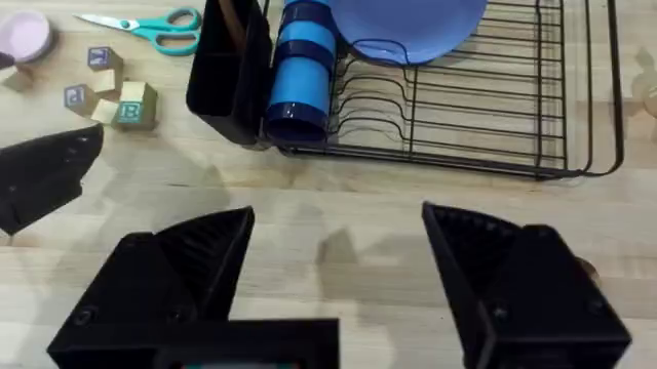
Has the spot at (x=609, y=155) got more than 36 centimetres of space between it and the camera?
yes
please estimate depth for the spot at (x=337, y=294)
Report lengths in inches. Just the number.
18.0
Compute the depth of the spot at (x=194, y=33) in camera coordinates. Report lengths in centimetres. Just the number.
54.2
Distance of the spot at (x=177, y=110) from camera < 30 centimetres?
no
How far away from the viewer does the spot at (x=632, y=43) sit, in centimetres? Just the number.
52.1
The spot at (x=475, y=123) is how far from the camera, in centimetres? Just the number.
50.3
